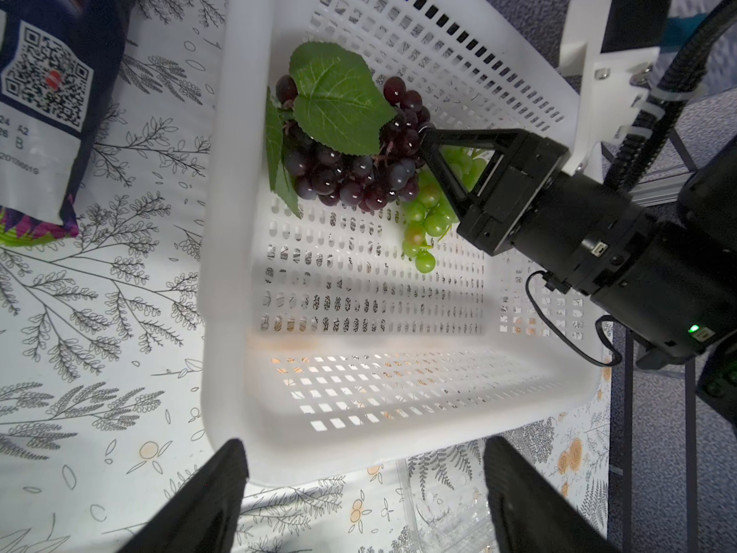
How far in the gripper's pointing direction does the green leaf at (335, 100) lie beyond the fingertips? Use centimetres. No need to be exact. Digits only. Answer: 16
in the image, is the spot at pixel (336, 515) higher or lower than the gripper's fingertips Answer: Lower
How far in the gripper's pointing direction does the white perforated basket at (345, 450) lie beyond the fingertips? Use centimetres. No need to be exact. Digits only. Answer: 3
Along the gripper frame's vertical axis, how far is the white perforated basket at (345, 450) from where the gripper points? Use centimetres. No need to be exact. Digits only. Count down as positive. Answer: 4
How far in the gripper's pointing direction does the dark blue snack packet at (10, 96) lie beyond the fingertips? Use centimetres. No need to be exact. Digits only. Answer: 9
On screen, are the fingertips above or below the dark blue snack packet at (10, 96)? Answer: Below
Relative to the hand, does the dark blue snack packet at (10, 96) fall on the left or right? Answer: left
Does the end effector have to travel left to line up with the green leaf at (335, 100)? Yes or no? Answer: Yes
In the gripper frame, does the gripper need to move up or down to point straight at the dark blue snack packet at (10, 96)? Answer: up
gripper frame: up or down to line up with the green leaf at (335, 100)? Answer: up
